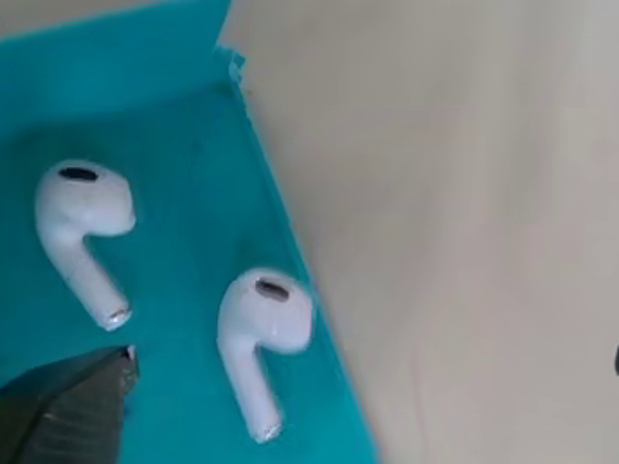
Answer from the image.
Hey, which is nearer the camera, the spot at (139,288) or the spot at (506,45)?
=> the spot at (139,288)
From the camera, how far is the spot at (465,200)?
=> 8.7 inches
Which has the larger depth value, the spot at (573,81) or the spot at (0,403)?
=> the spot at (573,81)
